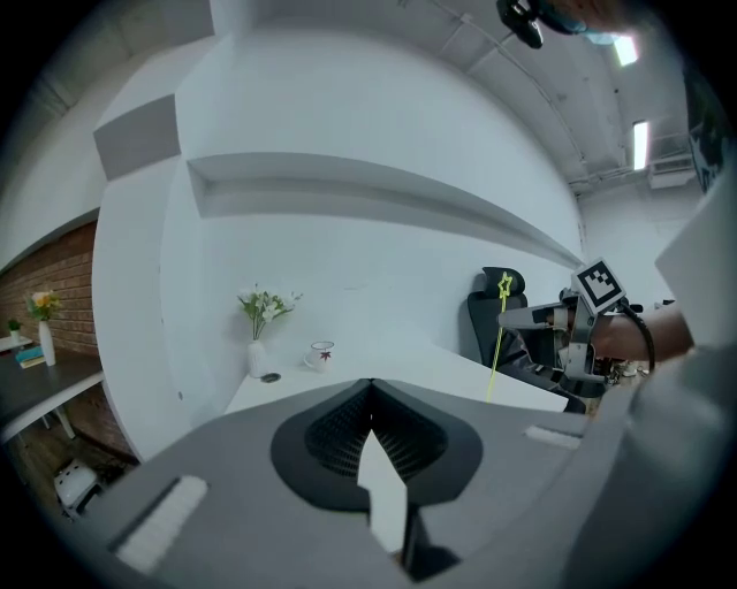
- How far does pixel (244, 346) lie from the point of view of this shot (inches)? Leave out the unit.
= 20.7
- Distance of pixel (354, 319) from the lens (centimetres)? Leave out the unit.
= 66.4
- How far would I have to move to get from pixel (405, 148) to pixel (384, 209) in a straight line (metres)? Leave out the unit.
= 0.258
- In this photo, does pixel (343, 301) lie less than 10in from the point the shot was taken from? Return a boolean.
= False
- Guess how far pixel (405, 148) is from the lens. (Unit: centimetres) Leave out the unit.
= 53.7
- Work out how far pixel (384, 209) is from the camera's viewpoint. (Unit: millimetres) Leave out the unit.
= 689
